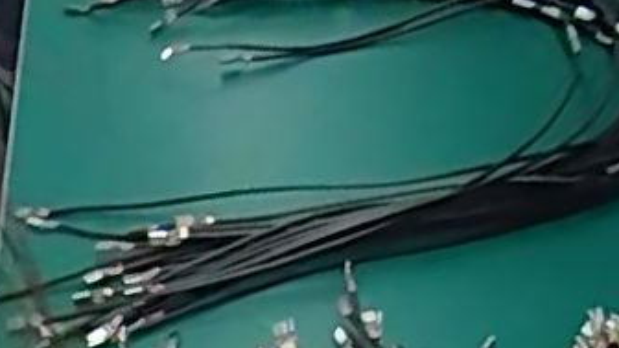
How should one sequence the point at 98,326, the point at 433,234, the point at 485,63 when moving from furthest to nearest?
the point at 485,63
the point at 433,234
the point at 98,326

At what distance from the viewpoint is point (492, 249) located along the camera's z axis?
760 millimetres

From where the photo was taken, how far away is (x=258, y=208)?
0.777 metres

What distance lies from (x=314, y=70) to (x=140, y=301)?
0.310 meters

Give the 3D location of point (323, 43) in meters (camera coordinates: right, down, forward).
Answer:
(0.010, -0.105, 0.970)

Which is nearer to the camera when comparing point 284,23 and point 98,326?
point 98,326

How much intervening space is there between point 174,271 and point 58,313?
0.259 ft

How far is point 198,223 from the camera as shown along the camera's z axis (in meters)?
0.768

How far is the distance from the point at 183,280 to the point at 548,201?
24.3 centimetres

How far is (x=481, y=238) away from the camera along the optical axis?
78.2 centimetres

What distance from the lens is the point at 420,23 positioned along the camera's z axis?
0.994 m

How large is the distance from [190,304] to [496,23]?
1.327 ft

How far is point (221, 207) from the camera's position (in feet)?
2.586

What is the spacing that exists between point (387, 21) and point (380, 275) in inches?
12.95

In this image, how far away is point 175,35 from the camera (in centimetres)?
101.1

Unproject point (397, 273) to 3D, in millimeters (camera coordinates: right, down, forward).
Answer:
(54, 62, 738)

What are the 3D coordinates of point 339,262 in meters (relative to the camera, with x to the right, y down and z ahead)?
(0.019, 0.055, 0.743)

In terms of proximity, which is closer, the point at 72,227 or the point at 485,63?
the point at 72,227

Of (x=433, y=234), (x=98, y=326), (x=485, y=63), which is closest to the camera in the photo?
(x=98, y=326)

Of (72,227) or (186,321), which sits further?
(72,227)

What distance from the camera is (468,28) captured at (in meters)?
0.979

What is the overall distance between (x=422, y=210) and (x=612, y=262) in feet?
0.392

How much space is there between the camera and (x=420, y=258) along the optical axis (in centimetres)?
75.8
